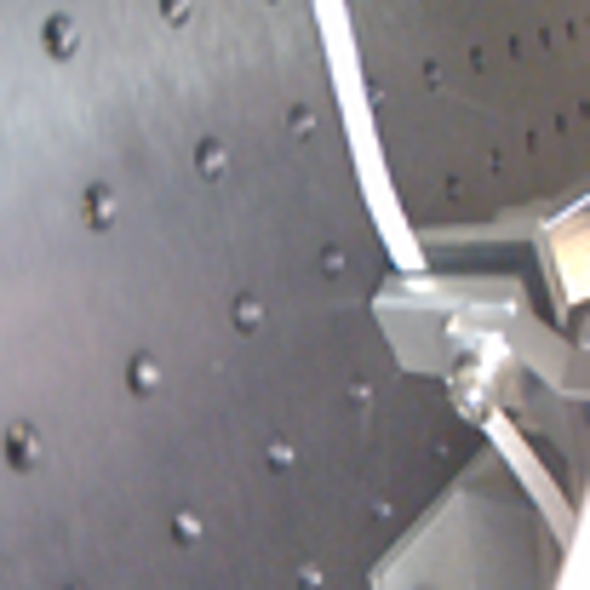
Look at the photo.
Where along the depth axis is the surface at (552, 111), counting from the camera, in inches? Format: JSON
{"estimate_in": 8.1}
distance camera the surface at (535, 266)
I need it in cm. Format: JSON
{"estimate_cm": 12.0}
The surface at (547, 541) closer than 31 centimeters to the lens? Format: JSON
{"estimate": true}
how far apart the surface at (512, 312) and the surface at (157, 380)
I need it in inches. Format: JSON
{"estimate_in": 2.7}
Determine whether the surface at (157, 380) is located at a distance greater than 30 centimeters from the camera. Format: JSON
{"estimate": false}
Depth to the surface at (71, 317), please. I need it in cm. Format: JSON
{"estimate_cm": 10.0}
